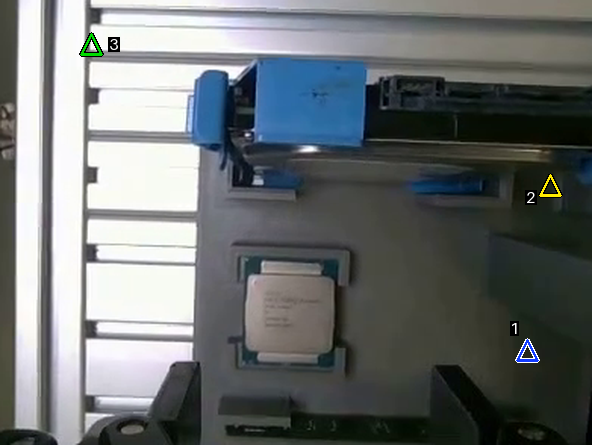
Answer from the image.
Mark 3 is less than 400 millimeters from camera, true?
yep
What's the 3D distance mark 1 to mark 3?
~266 millimeters
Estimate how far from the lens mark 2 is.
The camera is 297 millimeters from mark 2.
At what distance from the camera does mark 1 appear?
It's 301 millimeters away.
